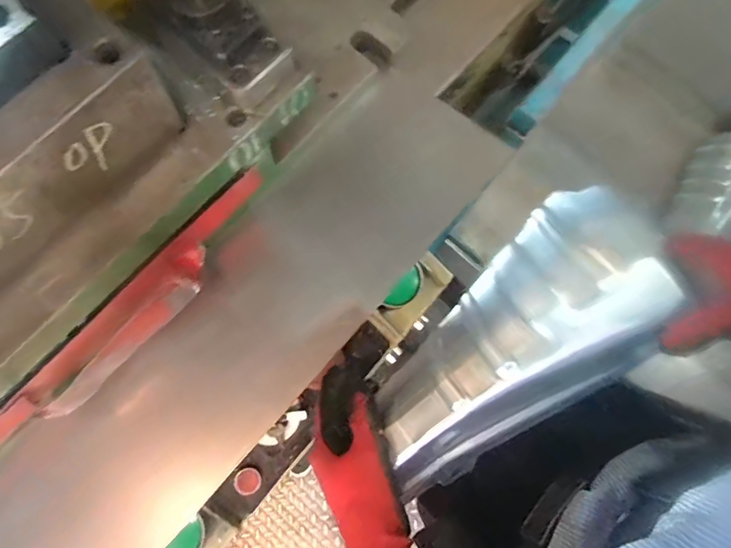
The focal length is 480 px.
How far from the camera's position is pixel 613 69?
120.5 centimetres

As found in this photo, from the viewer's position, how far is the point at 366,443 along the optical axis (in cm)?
38.4

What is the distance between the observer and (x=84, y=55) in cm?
34.6

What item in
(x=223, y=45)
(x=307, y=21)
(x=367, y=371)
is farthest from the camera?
(x=307, y=21)

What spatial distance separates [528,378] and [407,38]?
482 mm

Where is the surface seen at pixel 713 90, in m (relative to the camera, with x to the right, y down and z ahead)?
(0.797, -0.421, 1.136)

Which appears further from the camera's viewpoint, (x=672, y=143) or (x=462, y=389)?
(x=672, y=143)

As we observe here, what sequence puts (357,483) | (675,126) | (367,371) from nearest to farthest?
(357,483), (367,371), (675,126)

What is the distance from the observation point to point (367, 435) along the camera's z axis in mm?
387

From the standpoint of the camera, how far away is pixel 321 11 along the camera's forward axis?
0.66m

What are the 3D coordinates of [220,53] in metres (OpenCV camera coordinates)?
(-0.127, -0.192, 0.411)

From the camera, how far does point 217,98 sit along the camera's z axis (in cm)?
46.1

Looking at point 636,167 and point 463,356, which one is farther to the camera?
point 636,167

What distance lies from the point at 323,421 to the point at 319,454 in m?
0.03

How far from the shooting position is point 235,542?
1190 millimetres

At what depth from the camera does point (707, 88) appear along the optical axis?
1.14 meters

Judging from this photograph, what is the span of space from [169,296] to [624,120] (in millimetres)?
1209

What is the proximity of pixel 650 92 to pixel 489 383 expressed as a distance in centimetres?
114.1

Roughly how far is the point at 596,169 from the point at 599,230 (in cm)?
89.2

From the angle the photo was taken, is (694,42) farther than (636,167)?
No

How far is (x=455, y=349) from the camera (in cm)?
40.6

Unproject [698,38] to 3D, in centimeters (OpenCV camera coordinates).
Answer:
(72.2, -51.1, 107.5)

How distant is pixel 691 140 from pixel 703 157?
3.61 inches
